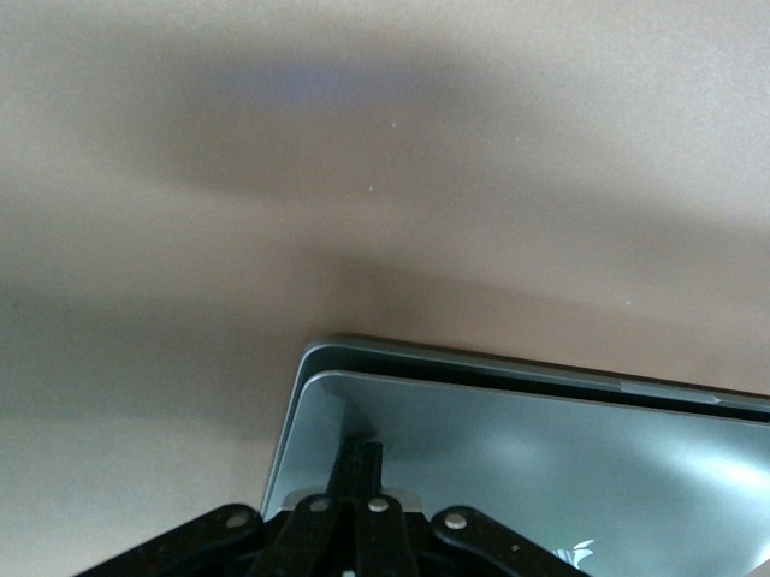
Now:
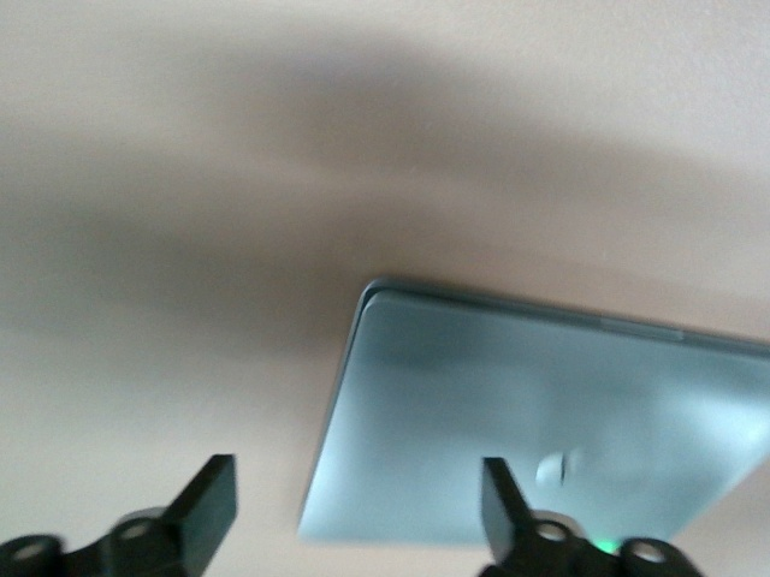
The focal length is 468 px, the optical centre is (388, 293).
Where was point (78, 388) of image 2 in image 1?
out of view
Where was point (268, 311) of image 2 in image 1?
[167, 386]
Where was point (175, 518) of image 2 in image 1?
on the gripper
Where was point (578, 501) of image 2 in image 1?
out of view
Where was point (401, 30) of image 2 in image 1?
out of view
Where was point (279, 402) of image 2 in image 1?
[192, 498]
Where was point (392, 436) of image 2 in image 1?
hidden
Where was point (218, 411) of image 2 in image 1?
[104, 514]
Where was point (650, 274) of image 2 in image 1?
[687, 330]
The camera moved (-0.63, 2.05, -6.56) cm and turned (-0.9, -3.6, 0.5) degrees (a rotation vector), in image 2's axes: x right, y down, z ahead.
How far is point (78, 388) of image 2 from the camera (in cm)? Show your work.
In image 1: out of view, so can't triangulate
Depth by eye ≈ 23.9 cm
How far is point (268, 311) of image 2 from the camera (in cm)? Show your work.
In image 1: (167, 386)
Lens distortion: small
With the camera's turn undone = (167, 386) rotated by (0.9, 3.6, -0.5) degrees = (203, 378)
Disparity in y = 378 - 311 = 67 px
Pixels from centre = 378 - 293 = 85 px
Depth = (focal length × move down - pixels from centre × move ahead) / disparity = (468 × 2.05 - 85 × (-6.56)) / 67 = (959.4 - (-557.6)) / 67 = 1517 / 67 = 22.6 cm
